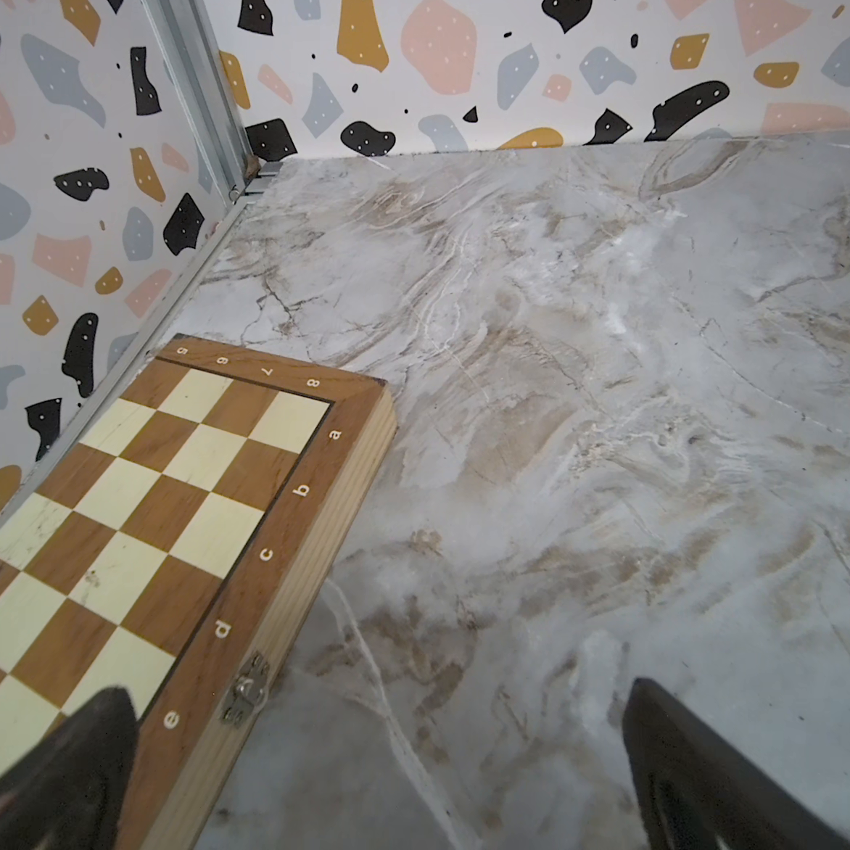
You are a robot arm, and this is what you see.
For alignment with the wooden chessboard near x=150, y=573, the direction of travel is left.
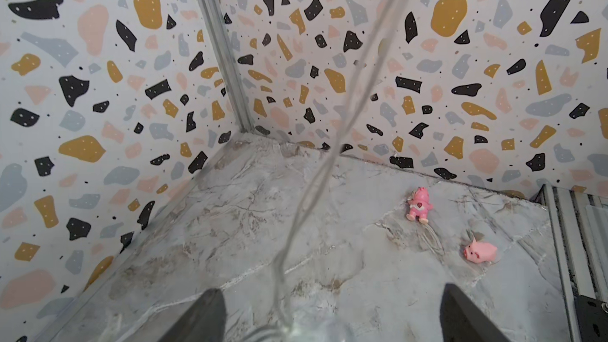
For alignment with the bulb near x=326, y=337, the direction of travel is left.
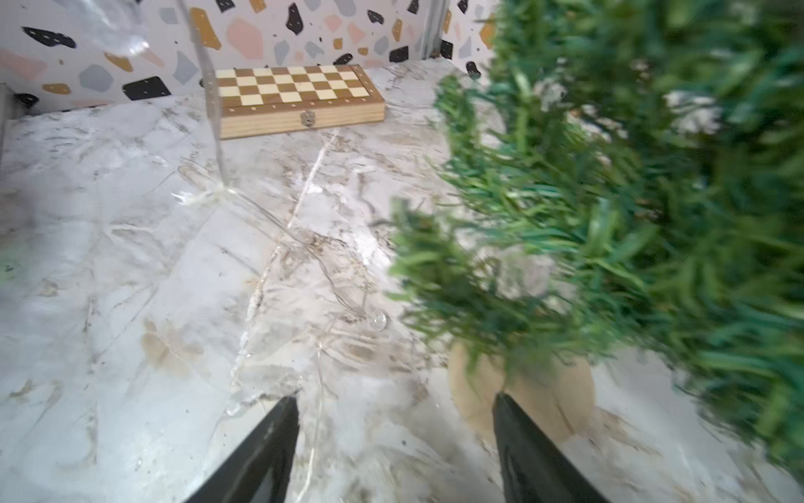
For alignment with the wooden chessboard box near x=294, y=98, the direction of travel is left.
